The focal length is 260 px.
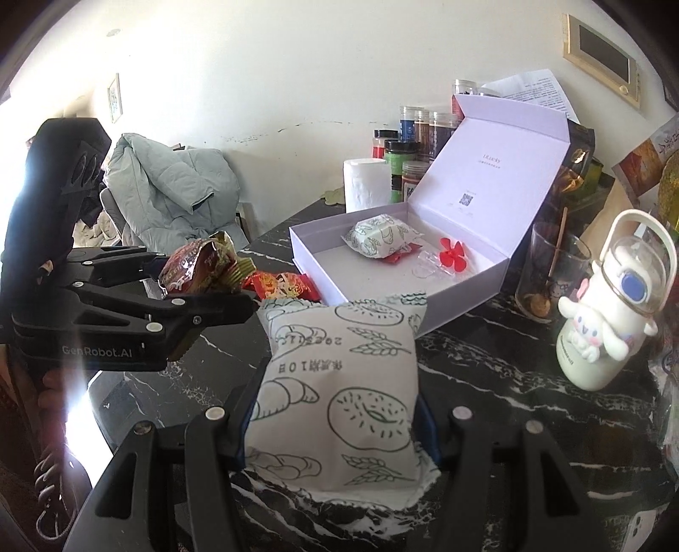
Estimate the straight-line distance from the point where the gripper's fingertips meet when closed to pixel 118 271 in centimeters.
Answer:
15.8

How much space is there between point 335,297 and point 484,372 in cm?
17.6

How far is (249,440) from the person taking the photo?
0.072 meters

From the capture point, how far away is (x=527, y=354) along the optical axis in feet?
0.767

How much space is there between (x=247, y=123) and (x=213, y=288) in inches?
34.79

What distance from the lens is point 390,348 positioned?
0.093 metres

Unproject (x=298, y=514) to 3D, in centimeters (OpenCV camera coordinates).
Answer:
(-2.9, 16.6, 14.2)

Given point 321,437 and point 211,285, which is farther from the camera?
point 211,285

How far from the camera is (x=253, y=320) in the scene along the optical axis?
0.311 meters

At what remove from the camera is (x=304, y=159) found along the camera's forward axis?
734 mm

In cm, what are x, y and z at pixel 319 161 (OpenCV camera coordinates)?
(-5.3, -39.9, 71.6)

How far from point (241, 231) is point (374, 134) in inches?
25.13

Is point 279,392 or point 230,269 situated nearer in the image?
point 279,392

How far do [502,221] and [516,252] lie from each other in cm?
4.8

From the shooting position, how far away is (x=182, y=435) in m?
0.066

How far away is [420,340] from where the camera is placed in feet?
0.889

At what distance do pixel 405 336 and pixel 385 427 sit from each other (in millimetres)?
37

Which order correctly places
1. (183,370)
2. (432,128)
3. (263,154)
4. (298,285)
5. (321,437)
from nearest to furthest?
(321,437) < (183,370) < (298,285) < (432,128) < (263,154)

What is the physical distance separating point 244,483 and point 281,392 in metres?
0.157

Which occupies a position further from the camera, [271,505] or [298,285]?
[298,285]

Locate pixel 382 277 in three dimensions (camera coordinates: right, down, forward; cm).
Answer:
(6.3, -2.2, 35.5)

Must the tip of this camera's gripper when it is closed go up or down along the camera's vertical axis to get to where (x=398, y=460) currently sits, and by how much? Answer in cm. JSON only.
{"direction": "down", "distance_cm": 1.7}

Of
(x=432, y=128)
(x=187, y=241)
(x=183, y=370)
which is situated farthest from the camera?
(x=187, y=241)

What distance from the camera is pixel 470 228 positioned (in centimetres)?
33.3

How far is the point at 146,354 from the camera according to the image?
0.082 m

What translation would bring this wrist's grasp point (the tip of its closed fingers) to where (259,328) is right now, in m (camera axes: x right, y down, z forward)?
(-0.093, 0.005, 0.171)

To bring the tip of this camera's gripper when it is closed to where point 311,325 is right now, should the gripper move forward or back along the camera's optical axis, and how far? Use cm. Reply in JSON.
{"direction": "back", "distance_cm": 2.9}
